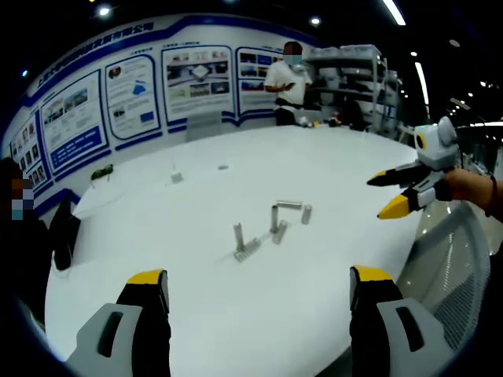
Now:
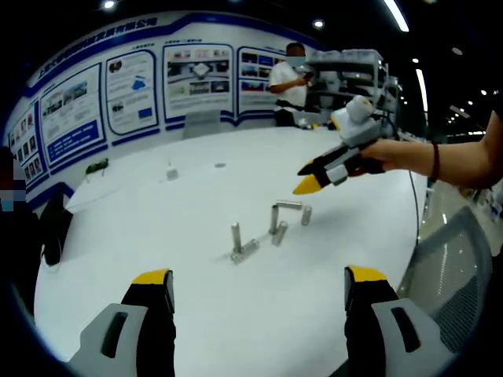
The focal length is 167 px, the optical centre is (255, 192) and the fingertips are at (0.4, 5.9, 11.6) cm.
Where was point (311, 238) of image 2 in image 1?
[312, 236]
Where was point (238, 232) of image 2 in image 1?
[240, 232]
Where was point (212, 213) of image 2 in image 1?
[216, 214]
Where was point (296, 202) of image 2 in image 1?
[296, 202]
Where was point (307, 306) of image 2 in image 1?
[308, 302]
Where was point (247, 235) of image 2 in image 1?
[249, 234]
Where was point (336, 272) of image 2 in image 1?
[336, 269]
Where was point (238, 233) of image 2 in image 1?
[240, 233]
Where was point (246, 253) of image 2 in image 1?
[249, 251]
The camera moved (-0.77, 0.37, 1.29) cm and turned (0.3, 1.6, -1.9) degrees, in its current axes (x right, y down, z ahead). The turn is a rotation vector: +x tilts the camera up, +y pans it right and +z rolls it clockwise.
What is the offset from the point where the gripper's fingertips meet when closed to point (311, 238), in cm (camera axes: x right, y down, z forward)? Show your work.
Same point in image 1: (312, 236)
Lens distortion: small
Without the rotation = (312, 236) rotated by (-0.3, -1.6, 1.9) degrees = (305, 238)
Shift in x = 305 - 311 = -6 px, too small to triangulate
Depth by eye ≈ 28.4 cm
Right of the camera ≈ 10.2 cm
Down from the camera ≈ 8.4 cm
Offset = (right, down, depth) - fingertips = (10.2, 8.4, 28.4) - (0.4, 5.9, 11.6) = (9.8, 2.5, 16.8) cm
If I closed now, would that point be between the fingertips? no
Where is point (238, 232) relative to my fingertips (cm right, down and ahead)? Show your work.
Same point in image 1: (240, 232)
Lens distortion: small
Without the rotation = (240, 232) rotated by (-0.3, -1.6, 1.9) degrees = (234, 232)
Shift in x = 234 - 238 = -4 px, too small to triangulate
Depth by eye ≈ 23.8 cm
Right of the camera ≈ -2.5 cm
Down from the camera ≈ 5.9 cm
Offset = (right, down, depth) - fingertips = (-2.5, 5.9, 23.8) - (0.4, 5.9, 11.6) = (-2.9, 0.0, 12.2) cm
If I closed now, would that point be between the fingertips? no
